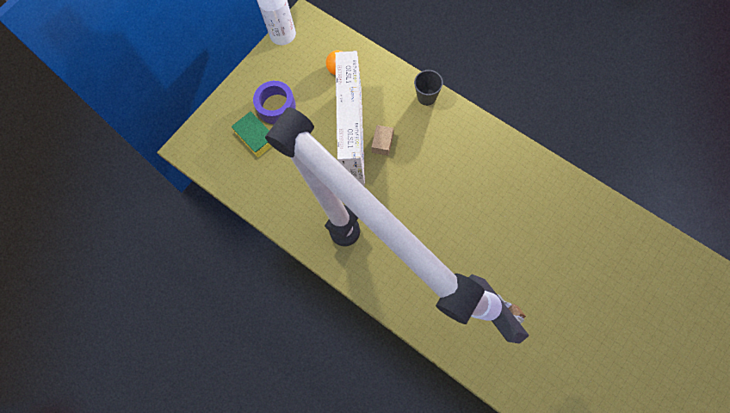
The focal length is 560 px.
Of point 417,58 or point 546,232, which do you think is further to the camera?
point 417,58

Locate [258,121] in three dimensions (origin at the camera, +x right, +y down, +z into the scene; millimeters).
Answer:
(-285, -227, 1496)

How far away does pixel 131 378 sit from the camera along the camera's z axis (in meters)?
2.013

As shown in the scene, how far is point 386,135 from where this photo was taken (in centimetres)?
146.5

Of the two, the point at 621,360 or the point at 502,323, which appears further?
the point at 621,360

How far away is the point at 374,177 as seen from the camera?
1468mm

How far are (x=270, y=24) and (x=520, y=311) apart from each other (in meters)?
0.997

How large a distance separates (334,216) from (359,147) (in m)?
0.176

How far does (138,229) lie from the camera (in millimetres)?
2197

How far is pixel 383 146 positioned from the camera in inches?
57.30

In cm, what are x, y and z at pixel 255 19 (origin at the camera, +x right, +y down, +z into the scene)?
(-38.7, -66.1, 197.0)

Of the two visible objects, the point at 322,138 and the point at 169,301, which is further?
the point at 169,301

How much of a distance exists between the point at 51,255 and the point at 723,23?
2909mm

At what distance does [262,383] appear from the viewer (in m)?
1.983

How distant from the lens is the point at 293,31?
160.4 cm

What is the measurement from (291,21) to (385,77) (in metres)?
0.306

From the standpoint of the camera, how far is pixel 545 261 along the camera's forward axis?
137.3cm
